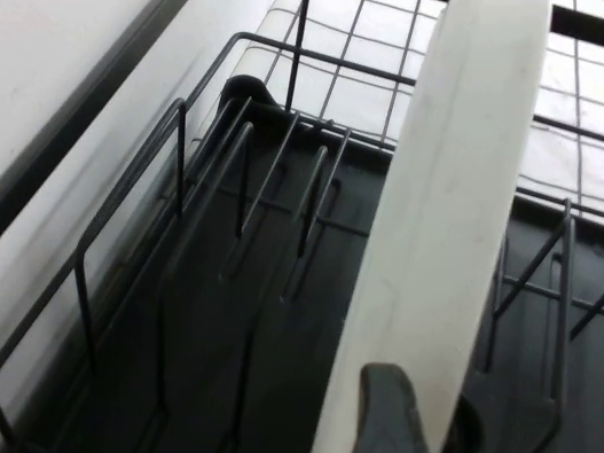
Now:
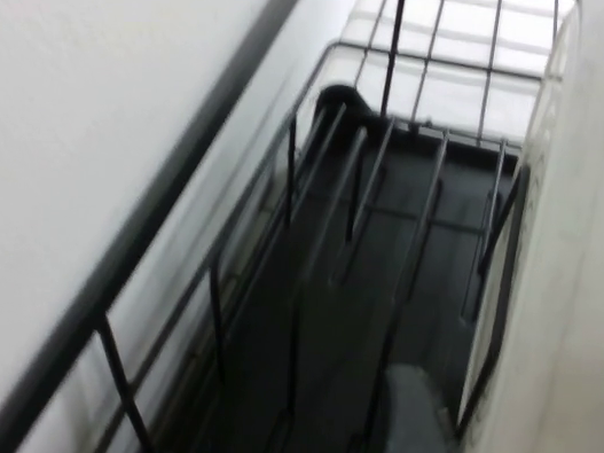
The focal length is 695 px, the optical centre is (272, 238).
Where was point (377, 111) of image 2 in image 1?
[282, 107]
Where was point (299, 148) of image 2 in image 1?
[199, 137]
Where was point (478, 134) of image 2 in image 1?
[381, 139]
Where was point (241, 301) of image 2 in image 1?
[124, 288]
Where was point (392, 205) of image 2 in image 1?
[289, 203]
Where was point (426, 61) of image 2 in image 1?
[339, 63]
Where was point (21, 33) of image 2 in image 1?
out of view
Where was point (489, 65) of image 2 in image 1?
[399, 73]
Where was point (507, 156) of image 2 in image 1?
hidden
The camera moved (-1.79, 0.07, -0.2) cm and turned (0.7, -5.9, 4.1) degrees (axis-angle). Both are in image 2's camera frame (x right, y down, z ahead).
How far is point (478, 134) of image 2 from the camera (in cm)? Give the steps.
In image 1: (381, 139)
Lens distortion: small
With the camera's turn undone = (381, 139) rotated by (-0.7, 5.9, -4.1) degrees = (448, 135)
Parallax in x = 448 − 478 = -30 px
Pixels from centre = 448 − 272 = 176 px
Depth = (focal length × move right − pixels from centre × move ahead) / parallax = (695 × (-1.79) − 176 × (-0.2)) / (-30) = (-1244.05 − (-35.2)) / (-30) = -1208.85 / (-30) = 40.3 cm
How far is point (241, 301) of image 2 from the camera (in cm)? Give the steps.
In image 1: (124, 288)
Lens distortion: small
With the camera's turn undone = (124, 288) rotated by (-0.7, 5.9, -4.1) degrees = (201, 303)
Parallax in x = 201 − 241 = -40 px
Pixels from centre = 201 − 272 = -71 px
Depth = (focal length × move right − pixels from centre × move ahead) / parallax = (695 × (-1.79) − (-71) × (-0.2)) / (-40) = (-1244.05 − 14.2) / (-40) = -1258.25 / (-40) = 31.5 cm
